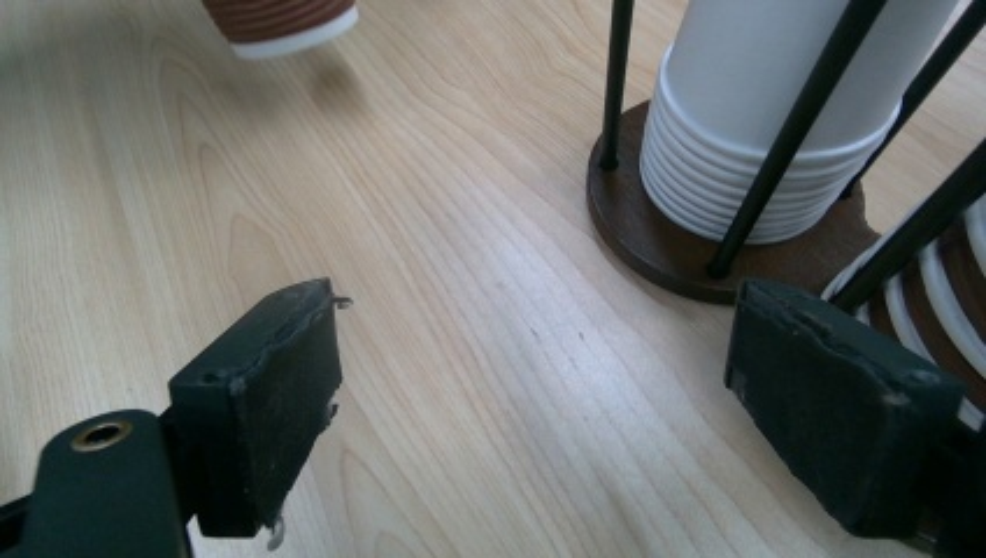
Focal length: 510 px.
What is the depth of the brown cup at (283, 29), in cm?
21.9
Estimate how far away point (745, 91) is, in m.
0.14
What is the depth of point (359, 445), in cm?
17.8
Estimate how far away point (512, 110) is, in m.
0.26
